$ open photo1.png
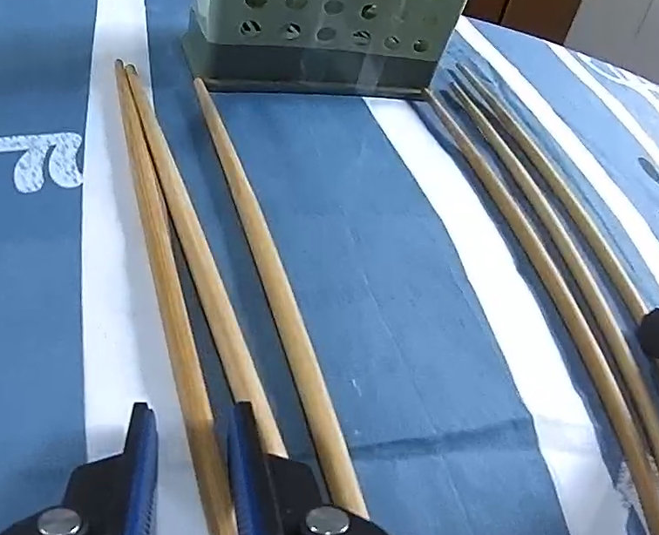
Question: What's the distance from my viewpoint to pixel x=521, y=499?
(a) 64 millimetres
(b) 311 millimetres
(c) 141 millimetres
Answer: c

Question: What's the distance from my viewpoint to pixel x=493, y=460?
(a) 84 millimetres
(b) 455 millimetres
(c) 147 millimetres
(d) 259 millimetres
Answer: c

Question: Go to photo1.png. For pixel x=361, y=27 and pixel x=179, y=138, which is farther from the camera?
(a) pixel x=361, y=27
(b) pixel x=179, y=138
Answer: a

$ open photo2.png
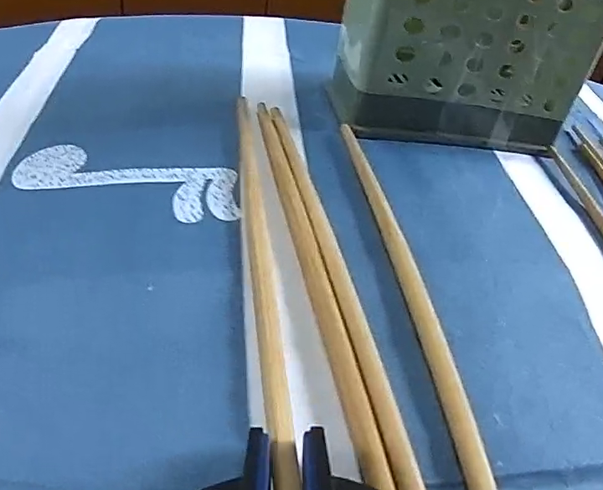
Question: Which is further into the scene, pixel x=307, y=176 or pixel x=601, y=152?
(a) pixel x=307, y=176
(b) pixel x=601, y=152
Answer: b

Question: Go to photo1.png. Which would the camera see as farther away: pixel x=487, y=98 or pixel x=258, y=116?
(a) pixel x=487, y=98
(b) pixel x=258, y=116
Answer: a

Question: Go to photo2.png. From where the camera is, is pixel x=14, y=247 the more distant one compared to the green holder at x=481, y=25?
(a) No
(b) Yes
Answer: a

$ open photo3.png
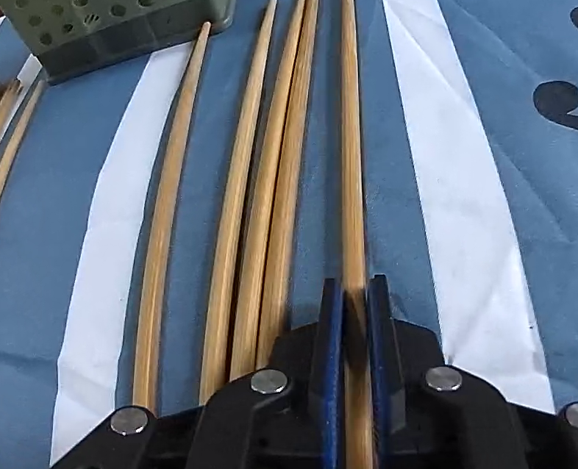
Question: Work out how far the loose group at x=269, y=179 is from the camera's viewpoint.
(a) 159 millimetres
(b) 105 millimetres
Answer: a

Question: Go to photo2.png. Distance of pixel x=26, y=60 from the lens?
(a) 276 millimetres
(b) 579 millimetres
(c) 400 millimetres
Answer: a

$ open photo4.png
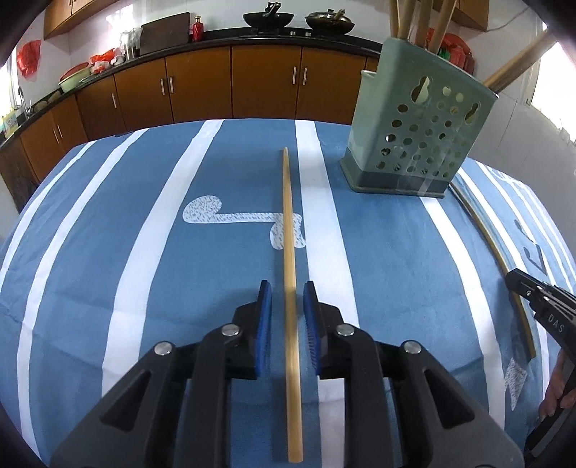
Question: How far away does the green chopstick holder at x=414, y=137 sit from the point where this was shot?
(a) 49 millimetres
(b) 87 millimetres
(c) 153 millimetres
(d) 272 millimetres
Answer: c

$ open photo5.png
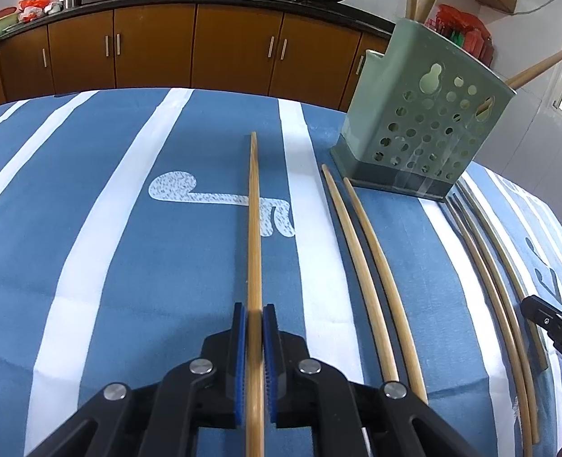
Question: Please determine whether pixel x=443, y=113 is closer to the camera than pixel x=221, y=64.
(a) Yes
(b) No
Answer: a

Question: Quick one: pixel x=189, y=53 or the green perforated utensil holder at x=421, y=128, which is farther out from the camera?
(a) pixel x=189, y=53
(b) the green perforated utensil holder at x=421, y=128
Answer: a

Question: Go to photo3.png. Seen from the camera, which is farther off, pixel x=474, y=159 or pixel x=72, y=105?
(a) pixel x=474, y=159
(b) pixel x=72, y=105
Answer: b

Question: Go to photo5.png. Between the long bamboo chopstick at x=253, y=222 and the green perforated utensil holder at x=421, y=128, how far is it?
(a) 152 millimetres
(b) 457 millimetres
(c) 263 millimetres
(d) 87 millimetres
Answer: a

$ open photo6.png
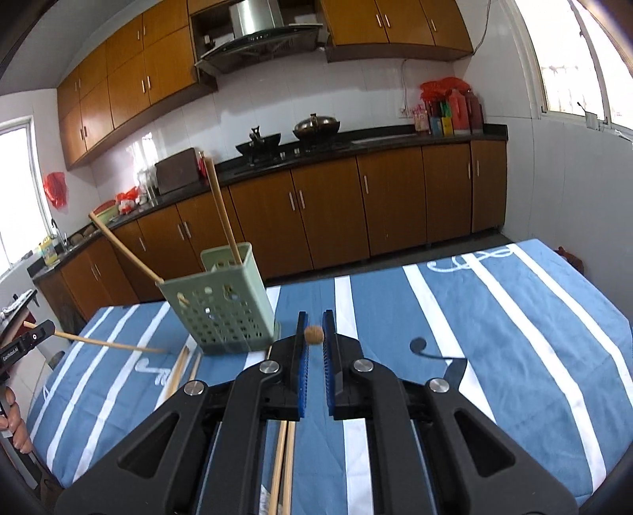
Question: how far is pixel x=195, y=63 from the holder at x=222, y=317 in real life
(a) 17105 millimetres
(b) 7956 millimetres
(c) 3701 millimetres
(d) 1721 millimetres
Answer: d

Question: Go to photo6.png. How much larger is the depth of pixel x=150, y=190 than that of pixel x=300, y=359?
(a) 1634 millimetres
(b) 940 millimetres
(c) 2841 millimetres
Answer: a

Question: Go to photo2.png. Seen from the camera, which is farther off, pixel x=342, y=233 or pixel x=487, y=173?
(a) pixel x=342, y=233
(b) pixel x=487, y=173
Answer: b

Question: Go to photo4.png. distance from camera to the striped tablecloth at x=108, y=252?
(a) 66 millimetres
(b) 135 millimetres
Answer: b

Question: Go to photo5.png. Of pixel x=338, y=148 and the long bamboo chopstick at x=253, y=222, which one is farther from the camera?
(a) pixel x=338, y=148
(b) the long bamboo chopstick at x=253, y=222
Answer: a

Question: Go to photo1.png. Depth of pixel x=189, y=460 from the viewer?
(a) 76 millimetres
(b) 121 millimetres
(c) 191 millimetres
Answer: b

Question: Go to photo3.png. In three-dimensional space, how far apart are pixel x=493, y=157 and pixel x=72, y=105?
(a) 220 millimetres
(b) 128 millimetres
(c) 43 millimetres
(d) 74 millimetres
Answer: a

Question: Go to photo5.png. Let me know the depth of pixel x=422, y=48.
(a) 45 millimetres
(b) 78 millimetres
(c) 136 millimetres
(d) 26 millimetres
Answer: c

